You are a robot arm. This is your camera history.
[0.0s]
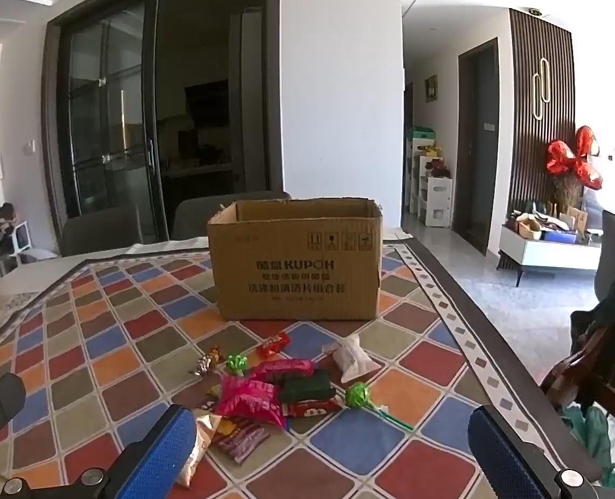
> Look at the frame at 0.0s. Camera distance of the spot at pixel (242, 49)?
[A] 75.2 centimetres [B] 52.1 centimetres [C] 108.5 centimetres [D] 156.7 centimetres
D
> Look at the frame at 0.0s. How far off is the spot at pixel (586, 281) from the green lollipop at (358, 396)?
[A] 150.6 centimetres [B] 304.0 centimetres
B
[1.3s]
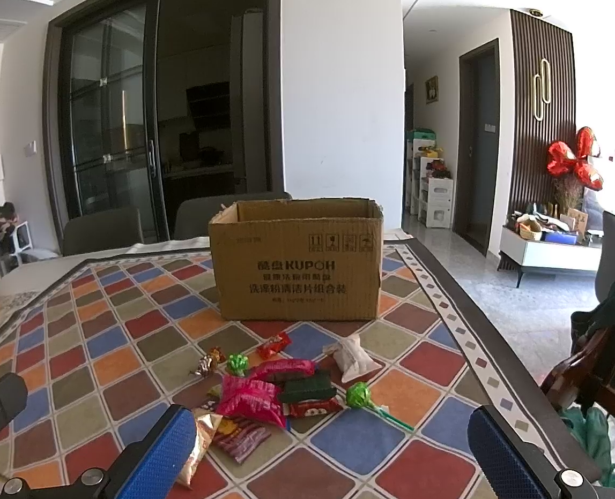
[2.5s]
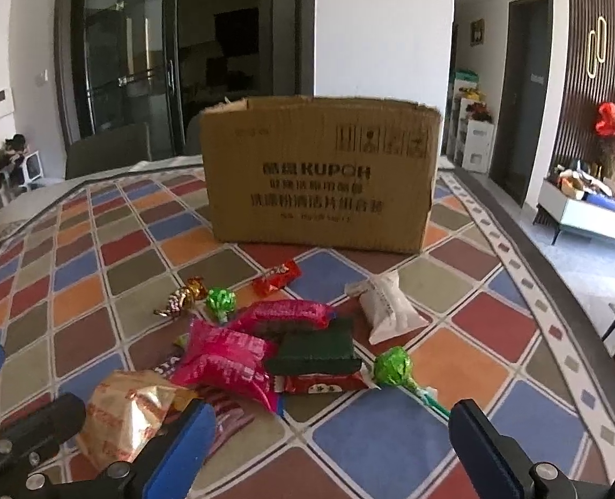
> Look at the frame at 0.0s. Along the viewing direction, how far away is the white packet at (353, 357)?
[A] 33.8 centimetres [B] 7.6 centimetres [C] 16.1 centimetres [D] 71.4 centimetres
A
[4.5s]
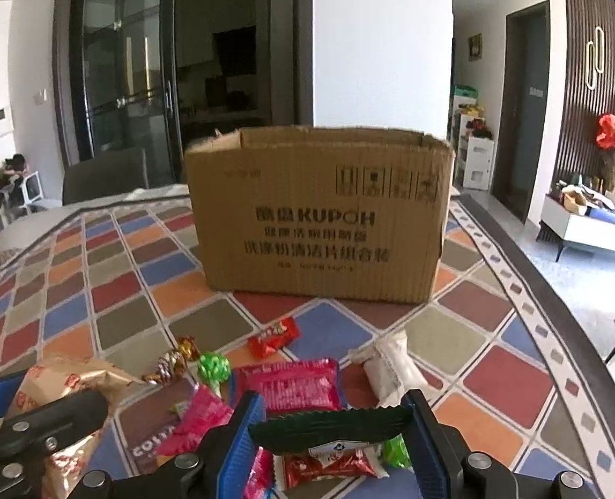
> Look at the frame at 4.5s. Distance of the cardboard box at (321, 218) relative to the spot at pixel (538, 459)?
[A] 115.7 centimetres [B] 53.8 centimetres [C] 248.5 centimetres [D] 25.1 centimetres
D
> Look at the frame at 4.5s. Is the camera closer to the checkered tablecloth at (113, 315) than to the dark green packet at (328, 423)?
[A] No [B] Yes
A
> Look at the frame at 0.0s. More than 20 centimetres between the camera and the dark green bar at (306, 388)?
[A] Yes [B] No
A
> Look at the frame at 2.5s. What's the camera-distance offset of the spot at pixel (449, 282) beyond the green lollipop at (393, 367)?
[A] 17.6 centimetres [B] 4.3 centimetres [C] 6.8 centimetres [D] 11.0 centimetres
D
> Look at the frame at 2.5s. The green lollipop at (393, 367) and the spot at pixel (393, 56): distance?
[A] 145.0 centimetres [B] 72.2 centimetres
A
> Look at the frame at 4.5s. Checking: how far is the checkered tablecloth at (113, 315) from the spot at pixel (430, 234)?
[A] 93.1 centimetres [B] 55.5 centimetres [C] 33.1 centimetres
C
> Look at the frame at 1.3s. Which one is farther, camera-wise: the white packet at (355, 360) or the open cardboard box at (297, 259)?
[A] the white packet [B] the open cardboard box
B
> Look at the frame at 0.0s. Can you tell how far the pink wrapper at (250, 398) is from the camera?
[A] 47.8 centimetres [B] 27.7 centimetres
B
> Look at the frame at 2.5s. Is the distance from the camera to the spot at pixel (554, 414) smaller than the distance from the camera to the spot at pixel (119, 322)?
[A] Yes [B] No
A
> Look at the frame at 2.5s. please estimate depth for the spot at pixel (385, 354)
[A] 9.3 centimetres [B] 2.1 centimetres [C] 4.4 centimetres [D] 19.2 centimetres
D
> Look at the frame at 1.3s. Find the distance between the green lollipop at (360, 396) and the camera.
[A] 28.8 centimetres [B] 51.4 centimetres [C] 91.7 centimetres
A
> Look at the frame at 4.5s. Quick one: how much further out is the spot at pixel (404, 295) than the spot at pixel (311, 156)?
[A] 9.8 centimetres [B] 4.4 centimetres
B
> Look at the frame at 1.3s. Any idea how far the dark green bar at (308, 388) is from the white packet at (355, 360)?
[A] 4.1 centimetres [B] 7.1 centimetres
B
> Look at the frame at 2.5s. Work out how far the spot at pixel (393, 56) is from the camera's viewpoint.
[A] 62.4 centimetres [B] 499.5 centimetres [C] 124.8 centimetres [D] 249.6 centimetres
C
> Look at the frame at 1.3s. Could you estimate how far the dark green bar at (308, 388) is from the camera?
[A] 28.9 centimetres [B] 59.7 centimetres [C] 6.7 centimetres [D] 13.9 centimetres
A
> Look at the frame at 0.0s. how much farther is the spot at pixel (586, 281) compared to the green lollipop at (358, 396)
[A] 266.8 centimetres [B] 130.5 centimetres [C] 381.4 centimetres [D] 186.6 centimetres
D
